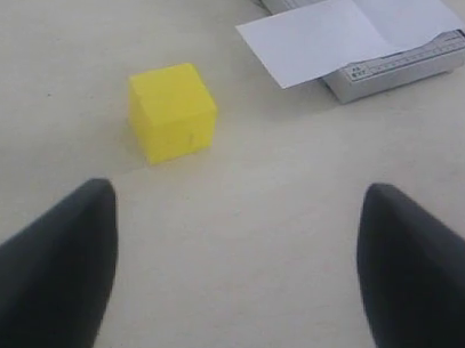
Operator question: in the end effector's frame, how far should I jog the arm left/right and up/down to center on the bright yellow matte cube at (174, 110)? left by 5.3 centimeters / down by 10.9 centimeters
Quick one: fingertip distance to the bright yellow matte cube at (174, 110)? 35.9 centimeters
